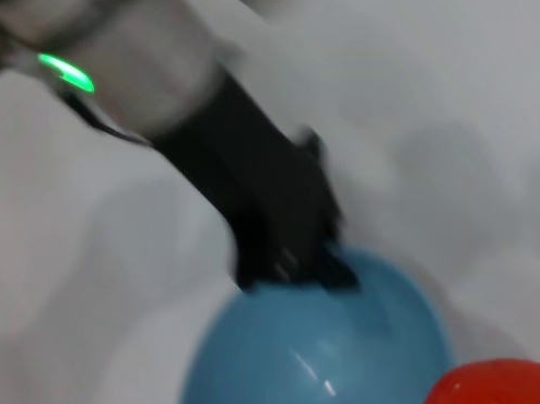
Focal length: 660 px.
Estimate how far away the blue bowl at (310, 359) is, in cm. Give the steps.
Actual size ≈ 13.4 cm
Opposite edges: (204, 340), (447, 340)
Size in the image = 447 − 204 = 243 px
Distance from the camera = focal length × actual size / size in the image = 660 × 13.4 / 243 = 36.4 cm
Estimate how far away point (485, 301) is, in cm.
39.4
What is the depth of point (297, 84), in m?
0.539
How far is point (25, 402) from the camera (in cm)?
43.8
